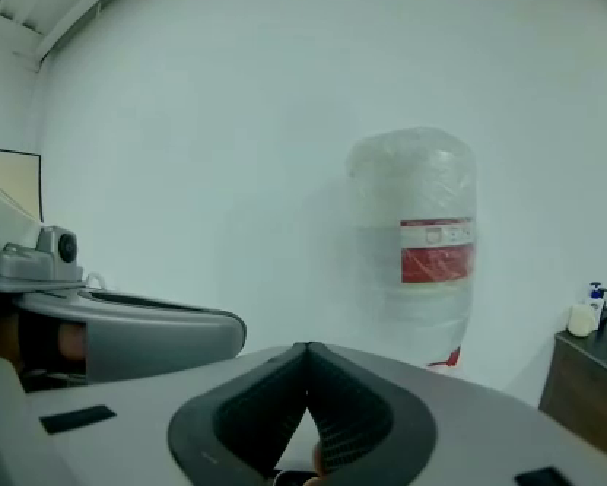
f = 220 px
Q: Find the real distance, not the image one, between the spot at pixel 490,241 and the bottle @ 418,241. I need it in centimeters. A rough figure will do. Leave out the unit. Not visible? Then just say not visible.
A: 38
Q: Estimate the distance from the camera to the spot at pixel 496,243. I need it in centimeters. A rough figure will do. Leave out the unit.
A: 49
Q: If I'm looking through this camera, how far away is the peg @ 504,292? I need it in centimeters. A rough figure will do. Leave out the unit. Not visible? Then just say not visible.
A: not visible
